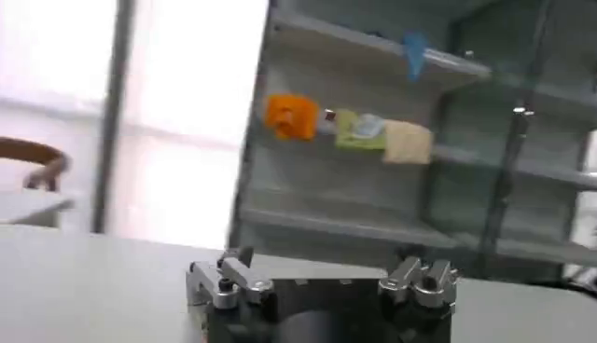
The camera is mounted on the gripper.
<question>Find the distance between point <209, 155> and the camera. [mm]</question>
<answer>1607</answer>
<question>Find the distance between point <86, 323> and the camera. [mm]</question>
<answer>307</answer>
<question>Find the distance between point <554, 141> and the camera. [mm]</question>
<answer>1518</answer>
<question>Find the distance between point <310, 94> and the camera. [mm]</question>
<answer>1472</answer>
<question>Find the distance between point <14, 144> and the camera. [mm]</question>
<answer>1324</answer>
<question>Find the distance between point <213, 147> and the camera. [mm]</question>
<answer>1604</answer>
